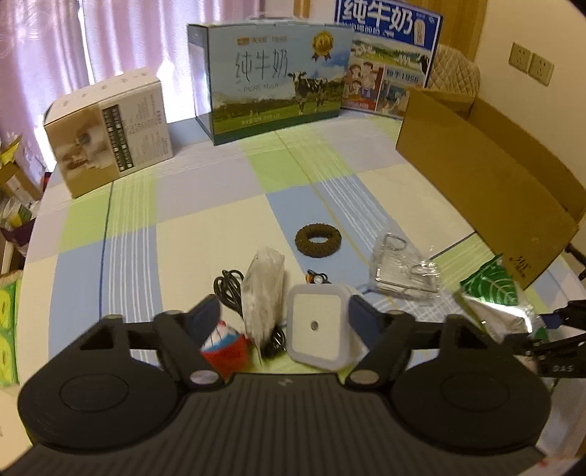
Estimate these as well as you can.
(1) Find the depth of the surface at (138, 104). In mm, please. Number only.
Solution: 308
(2) Need depth of the surface at (178, 32) from the camera. In mm, please. Number only.
Solution: 936
(3) Which of these two is further from the camera: the surface at (345, 362), the surface at (482, 248)?
Solution: surface at (482, 248)
(4) Which object, the surface at (217, 434) or the surface at (189, 247), has more distance to the camera?
Solution: surface at (189, 247)
